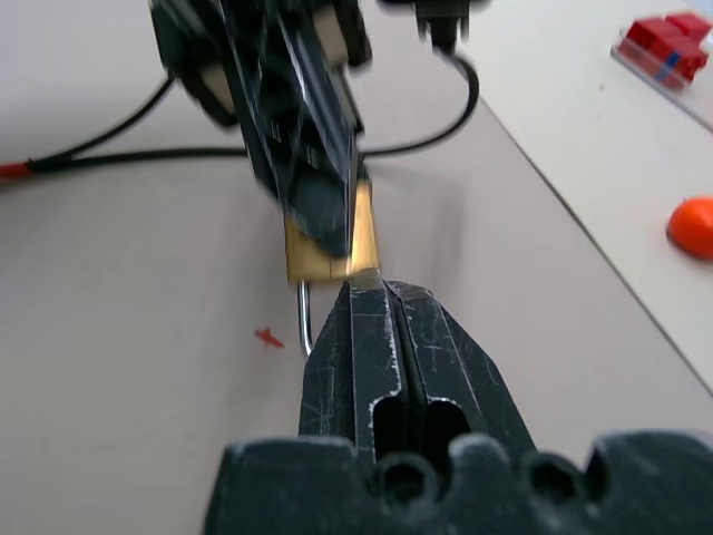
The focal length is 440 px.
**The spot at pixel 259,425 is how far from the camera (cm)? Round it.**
18 cm

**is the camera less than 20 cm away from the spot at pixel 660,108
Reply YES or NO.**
NO

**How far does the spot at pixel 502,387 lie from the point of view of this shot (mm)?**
65 mm

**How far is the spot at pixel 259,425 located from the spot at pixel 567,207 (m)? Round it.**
0.21 m

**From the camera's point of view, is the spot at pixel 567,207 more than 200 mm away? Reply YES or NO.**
YES

